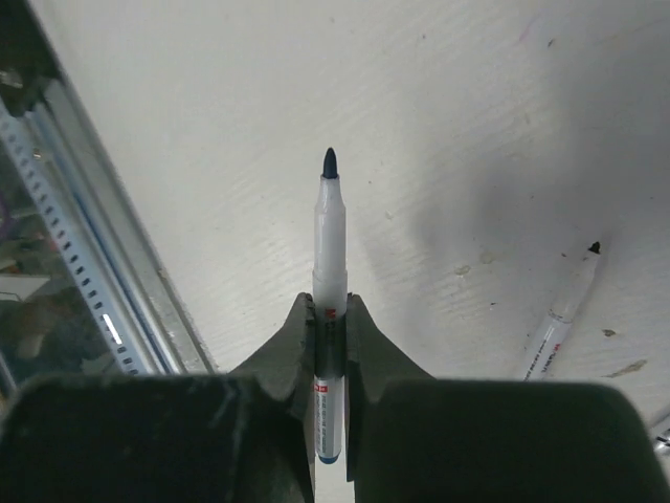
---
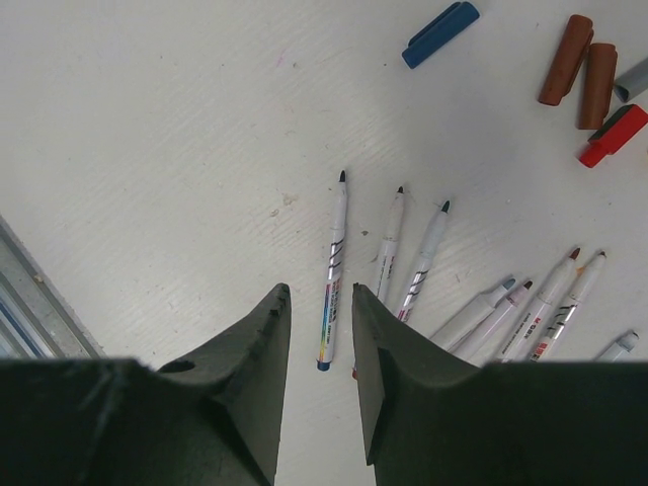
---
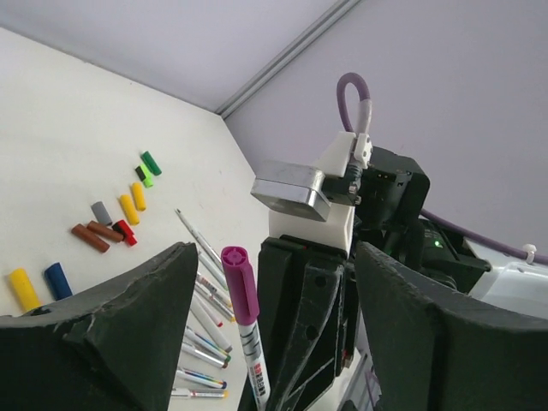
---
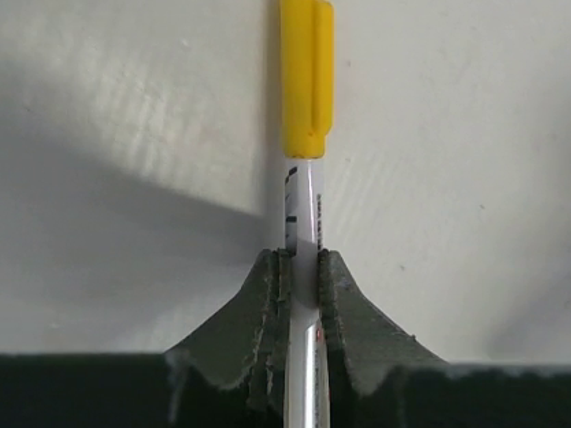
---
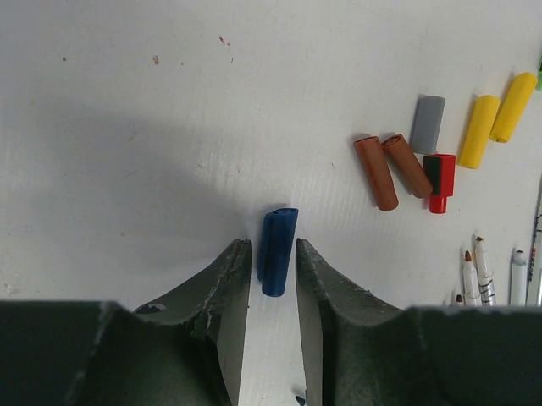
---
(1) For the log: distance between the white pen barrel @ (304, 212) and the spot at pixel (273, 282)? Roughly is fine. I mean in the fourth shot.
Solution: Close to 27 millimeters.
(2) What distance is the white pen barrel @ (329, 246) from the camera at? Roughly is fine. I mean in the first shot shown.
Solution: Around 124 millimeters.
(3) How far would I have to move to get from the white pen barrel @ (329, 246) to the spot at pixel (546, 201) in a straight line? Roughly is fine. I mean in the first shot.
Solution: 91 millimeters or so.
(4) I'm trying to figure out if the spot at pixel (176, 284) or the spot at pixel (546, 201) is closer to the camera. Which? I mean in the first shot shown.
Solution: Should be the spot at pixel (546, 201).
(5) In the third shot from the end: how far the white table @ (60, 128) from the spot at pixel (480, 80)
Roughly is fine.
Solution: I'd say 771 millimeters.
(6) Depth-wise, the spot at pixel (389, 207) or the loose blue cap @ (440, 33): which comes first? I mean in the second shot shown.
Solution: It looks like the loose blue cap @ (440, 33) is nearer.
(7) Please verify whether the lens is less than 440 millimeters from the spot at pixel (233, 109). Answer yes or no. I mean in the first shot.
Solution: Yes.
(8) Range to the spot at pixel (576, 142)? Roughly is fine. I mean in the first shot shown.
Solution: Somewhere near 145 millimeters.
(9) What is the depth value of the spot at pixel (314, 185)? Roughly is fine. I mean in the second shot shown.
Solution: About 251 millimeters.
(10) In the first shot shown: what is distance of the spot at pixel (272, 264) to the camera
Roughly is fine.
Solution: 232 millimeters.
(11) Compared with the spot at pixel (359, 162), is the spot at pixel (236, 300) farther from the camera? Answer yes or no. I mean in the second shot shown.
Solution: Yes.
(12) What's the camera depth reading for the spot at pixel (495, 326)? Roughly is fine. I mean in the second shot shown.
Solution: The spot at pixel (495, 326) sits about 242 millimeters away.
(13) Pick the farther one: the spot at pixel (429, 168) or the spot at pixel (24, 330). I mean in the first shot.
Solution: The spot at pixel (24, 330).
